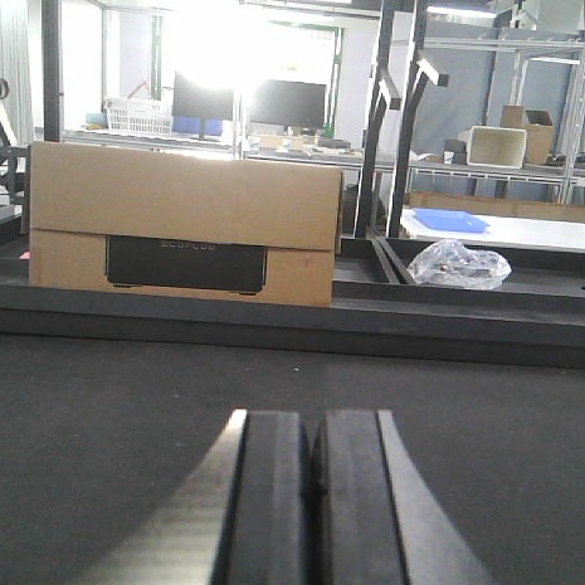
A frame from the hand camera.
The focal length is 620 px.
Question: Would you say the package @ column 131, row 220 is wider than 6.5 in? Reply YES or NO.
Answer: YES.

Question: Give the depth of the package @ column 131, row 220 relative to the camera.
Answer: The depth is 97.3 cm.

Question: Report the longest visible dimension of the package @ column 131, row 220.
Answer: 47.0 cm, roughly.

